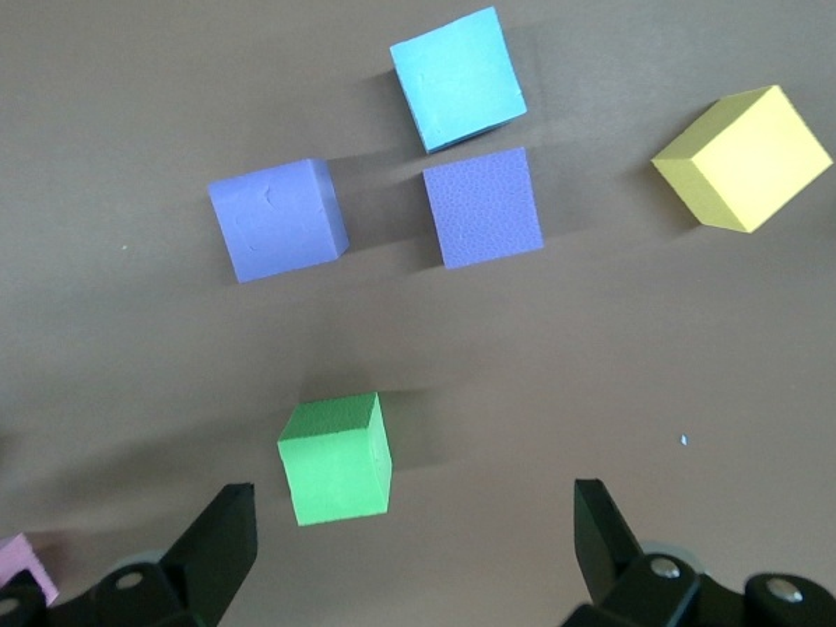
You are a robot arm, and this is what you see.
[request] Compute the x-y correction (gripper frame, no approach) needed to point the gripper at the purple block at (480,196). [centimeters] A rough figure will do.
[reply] You'd move 3 centimeters to the right and 10 centimeters up.
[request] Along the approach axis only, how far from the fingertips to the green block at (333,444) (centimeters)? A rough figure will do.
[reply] Approximately 17 centimeters.
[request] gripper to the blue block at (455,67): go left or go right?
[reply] From what I can see, right.
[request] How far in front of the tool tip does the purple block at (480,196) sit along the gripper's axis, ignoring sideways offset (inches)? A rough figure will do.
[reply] About 6 inches, forward only.
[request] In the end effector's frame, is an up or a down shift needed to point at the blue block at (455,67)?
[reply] For pointing at the blue block at (455,67), the required vertical shift in the tool frame is up.
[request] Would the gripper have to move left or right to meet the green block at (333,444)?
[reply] Left, that's it.
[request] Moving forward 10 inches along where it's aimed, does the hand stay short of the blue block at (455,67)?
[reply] No
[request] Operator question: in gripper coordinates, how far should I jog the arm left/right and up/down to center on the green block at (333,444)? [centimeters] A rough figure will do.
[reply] To center the green block at (333,444) on the tool axis, the gripper moves 6 centimeters to the left and 6 centimeters down.
